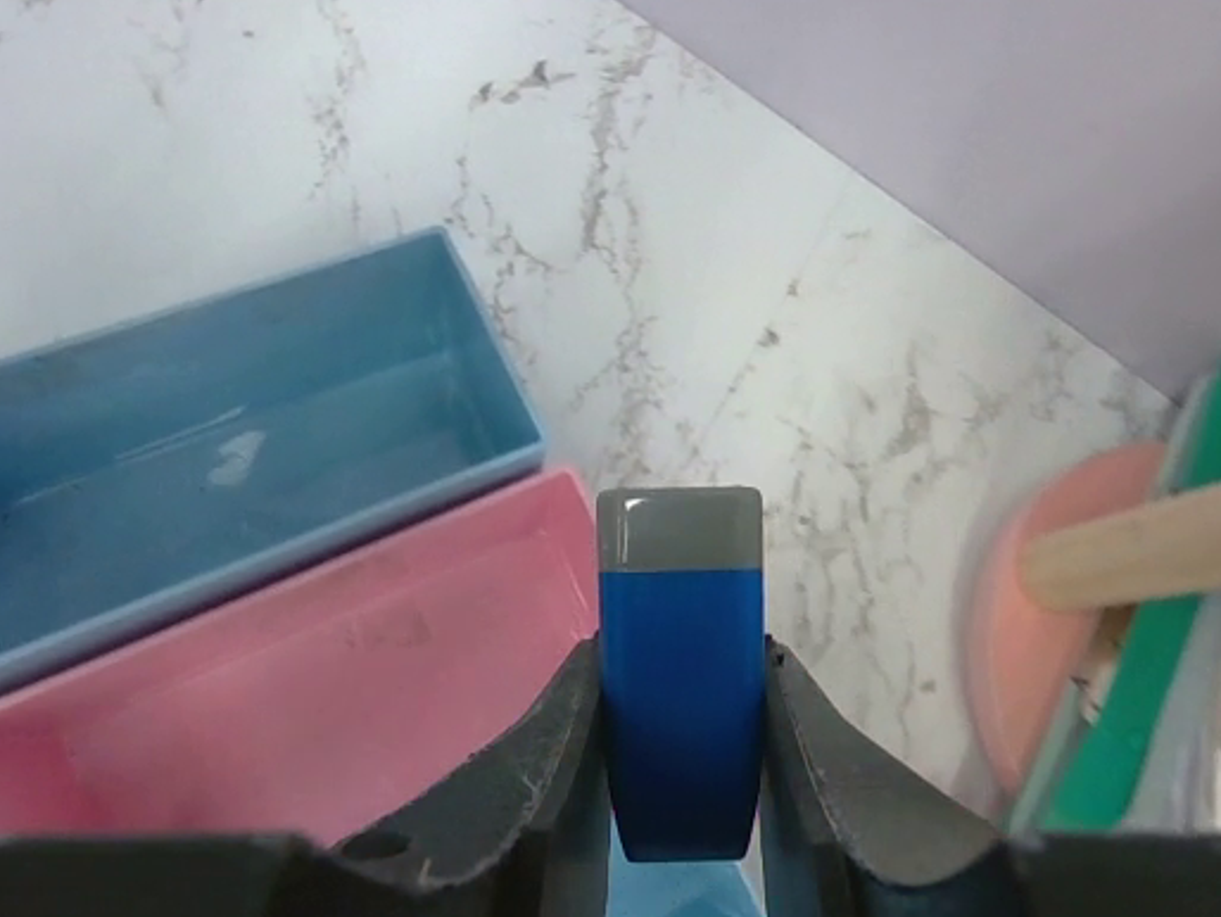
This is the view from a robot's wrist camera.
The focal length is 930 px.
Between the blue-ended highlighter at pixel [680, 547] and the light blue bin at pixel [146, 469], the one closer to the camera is the blue-ended highlighter.
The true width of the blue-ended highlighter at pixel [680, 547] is 2.2 centimetres.
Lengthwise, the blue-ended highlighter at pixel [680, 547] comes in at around 5.1 centimetres.
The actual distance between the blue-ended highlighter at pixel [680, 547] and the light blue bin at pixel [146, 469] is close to 24.5 centimetres.
